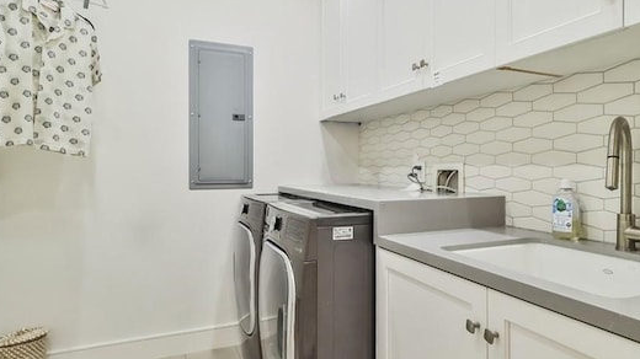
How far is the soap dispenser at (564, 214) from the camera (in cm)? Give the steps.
Edges: (565, 180), (566, 239)
Physical size ≈ 20.4 cm
Apparent size = √((566 − 565)² + (239 − 180)²) = 59 px
Focal length ≈ 390 px
Depth = focal length × physical size ÷ apparent size = 390 × 20.4 ÷ 59 = 134.8 cm
